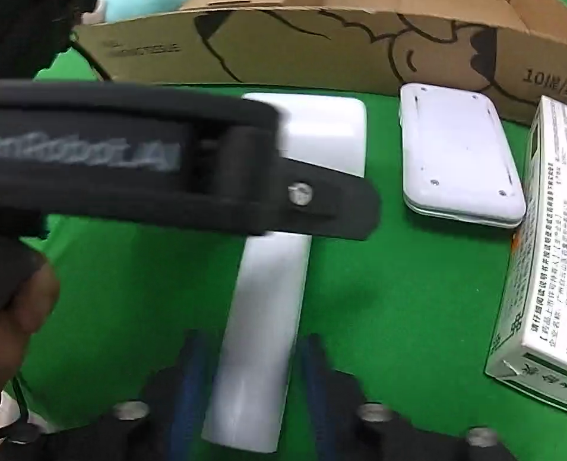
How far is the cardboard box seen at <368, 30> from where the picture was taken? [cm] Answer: 20.1 cm.
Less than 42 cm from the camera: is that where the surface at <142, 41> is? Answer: Yes.
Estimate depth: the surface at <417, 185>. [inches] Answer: 6.4 in.
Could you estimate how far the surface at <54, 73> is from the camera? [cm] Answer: 39.2 cm.
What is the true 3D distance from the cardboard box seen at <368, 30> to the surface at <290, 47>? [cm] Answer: 5.6 cm.
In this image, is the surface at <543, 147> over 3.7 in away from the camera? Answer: Yes.
